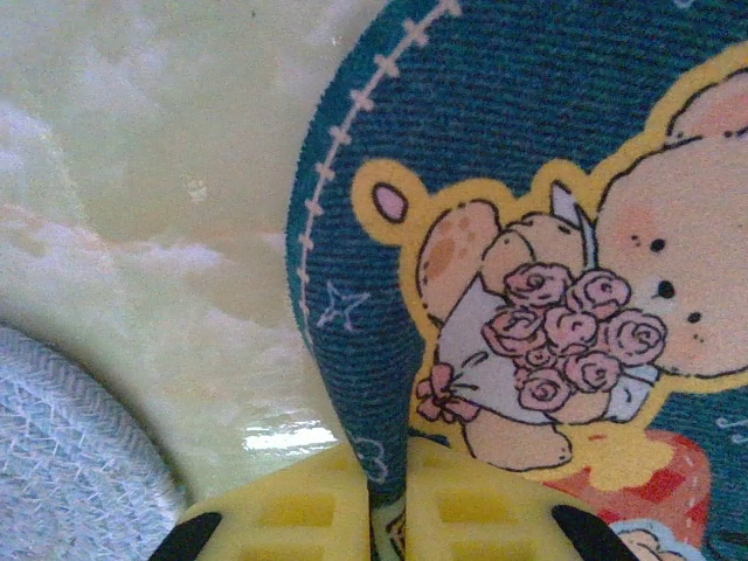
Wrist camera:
If air were blown at the cartoon coaster at pixel (518, 222) from the photo's middle outward, which way would the cartoon coaster at pixel (518, 222) be pushed, right or left? right
Which side, left or right, should the arm veer to deliberately nudge the fabric at pixel (89, 491)? left
To drag the cartoon coaster at pixel (518, 222) toward the centre of the photo, which way should it be pulled, right or left? left
